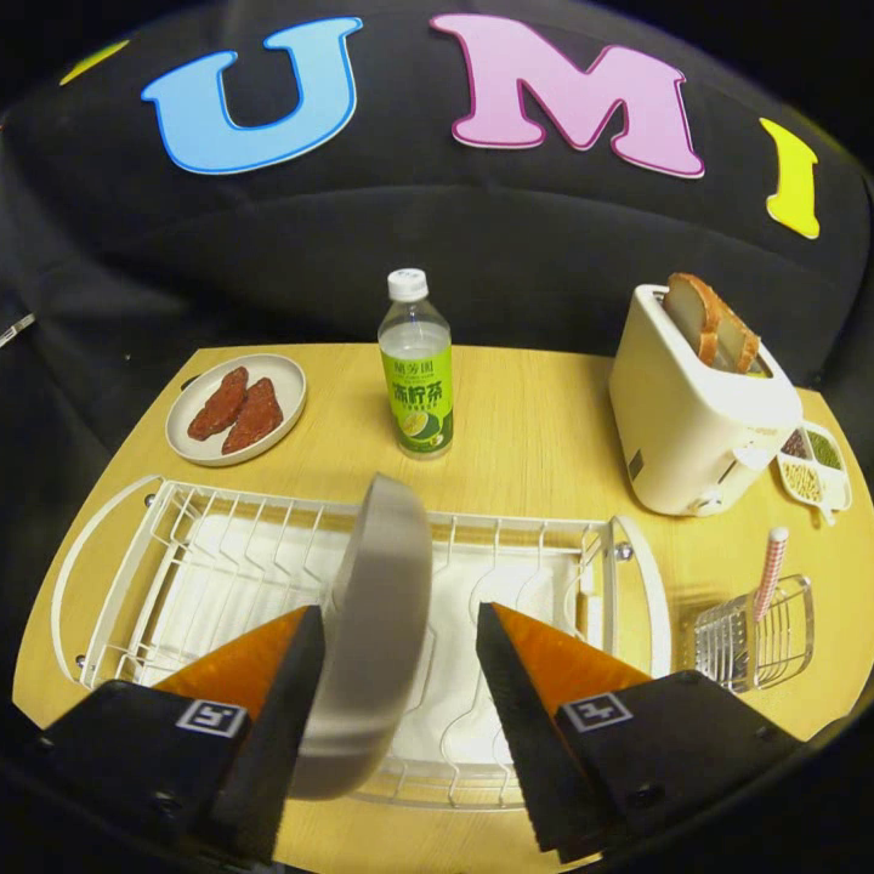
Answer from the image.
What's the minimum gripper opening that fits around the bottle at column 418, row 331?
Answer:
about 5.5cm
If you measured from the camera, would the plate at column 266, row 365 or the dish rack at column 233, row 554 be closer?
Answer:
the dish rack
